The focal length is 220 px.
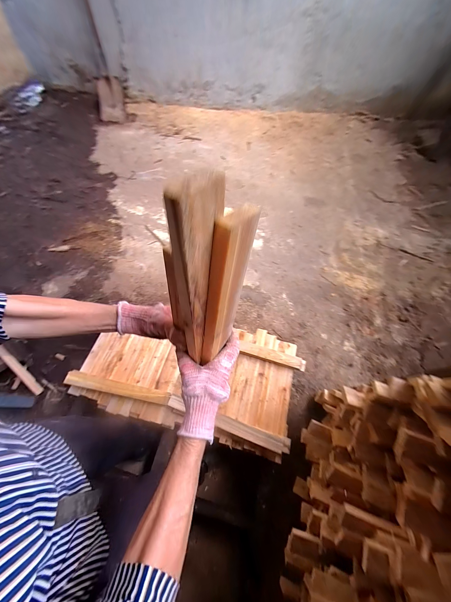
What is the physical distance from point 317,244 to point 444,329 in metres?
0.931

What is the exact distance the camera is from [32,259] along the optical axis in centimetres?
163.4

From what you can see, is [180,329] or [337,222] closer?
[180,329]

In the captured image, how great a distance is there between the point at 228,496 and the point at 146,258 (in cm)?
142.0

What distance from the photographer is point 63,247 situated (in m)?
1.635

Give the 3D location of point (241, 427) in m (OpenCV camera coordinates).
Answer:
(0.067, 0.524, 0.916)

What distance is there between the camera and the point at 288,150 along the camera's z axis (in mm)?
2213

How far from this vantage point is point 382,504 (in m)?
0.598

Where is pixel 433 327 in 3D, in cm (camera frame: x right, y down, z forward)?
(129.2, 16.5, 137.3)

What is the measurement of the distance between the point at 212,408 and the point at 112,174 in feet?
7.904

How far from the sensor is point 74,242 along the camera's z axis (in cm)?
166.6

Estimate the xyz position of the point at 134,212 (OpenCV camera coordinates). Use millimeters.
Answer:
(-738, -714, 1788)

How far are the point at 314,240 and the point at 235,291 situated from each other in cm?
155.7

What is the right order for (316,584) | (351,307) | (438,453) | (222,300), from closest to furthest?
1. (222,300)
2. (438,453)
3. (316,584)
4. (351,307)

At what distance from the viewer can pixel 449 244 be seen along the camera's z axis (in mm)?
1662

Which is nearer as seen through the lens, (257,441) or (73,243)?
(257,441)

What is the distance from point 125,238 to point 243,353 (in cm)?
124.7

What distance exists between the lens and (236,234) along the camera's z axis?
0.657ft

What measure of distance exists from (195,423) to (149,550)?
12.8 cm

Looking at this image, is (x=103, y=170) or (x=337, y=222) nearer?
(x=337, y=222)

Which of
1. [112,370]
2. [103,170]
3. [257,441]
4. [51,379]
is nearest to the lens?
[257,441]

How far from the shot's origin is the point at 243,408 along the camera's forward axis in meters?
0.997

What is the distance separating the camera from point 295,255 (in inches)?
62.31
